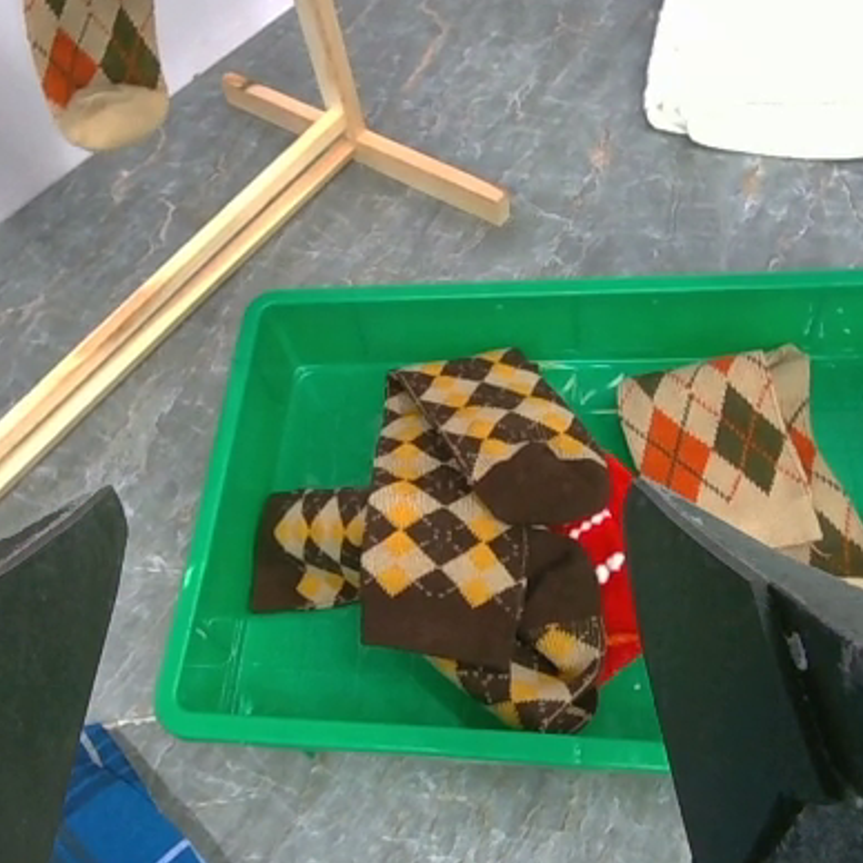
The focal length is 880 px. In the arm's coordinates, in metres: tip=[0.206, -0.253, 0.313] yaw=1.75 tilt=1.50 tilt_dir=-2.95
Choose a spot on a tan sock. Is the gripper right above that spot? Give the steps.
Tan sock: pixel (748, 441)
Going straight down, the gripper lands at: (508, 818)
Gap right in the image ≈ 0.135 m
Gap up in the image ≈ 0.160 m
Image right, in the arm's axes = (cos(yaw), sin(yaw)) = (cos(1.75), sin(1.75)) = (-0.178, 0.984)
Image up, in the arm's axes = (-sin(yaw), cos(yaw)) = (-0.984, -0.178)
Move = gap right * image right + gap up * image up = 0.135 * (-0.178, 0.984) + 0.160 * (-0.984, -0.178) = (-0.181, 0.104) m
Goal = tip + move = (0.206, -0.253) + (-0.181, 0.104) = (0.025, -0.149) m
Length of the move = sqrt((-0.181)^2 + 0.104^2) = 0.209 m
Lined up (within 0.02 m)? 0.209 >= 0.02, so no
